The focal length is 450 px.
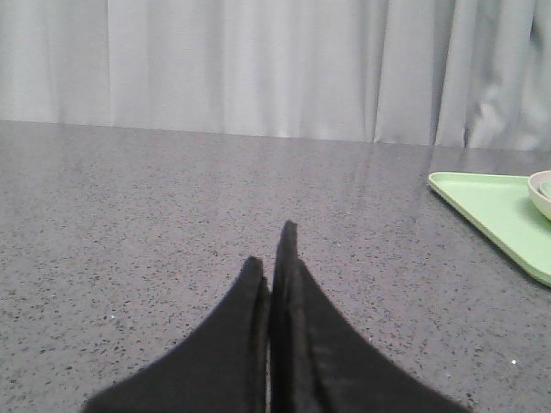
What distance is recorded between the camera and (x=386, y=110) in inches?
29.44

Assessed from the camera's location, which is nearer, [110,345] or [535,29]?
[110,345]

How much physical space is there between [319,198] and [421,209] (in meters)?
0.107

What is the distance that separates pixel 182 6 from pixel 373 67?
1.032 feet

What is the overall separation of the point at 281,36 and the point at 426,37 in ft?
0.763

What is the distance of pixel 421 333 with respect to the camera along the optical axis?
0.901 ft

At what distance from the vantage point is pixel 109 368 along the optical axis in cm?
23.1

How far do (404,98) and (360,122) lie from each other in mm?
81

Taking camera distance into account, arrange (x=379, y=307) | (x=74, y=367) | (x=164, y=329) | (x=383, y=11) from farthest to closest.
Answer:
(x=383, y=11)
(x=379, y=307)
(x=164, y=329)
(x=74, y=367)

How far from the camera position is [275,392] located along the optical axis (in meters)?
0.090

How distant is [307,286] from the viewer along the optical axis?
3.99 inches

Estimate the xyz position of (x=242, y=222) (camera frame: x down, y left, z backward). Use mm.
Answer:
(15, 30, -408)

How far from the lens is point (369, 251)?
0.373 meters

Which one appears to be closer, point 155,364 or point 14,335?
point 155,364

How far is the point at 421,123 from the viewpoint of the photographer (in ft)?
2.502

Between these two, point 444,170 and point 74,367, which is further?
point 444,170

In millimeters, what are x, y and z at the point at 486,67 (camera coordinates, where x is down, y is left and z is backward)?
(-233, -355, -746)

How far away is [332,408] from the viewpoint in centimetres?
6.0

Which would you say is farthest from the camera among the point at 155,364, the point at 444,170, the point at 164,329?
the point at 444,170

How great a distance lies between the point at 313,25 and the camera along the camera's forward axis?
693 millimetres

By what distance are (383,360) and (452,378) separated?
0.638 ft

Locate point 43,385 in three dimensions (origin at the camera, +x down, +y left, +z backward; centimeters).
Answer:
(8.4, 11.0, -21.8)

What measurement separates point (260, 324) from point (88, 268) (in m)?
0.258
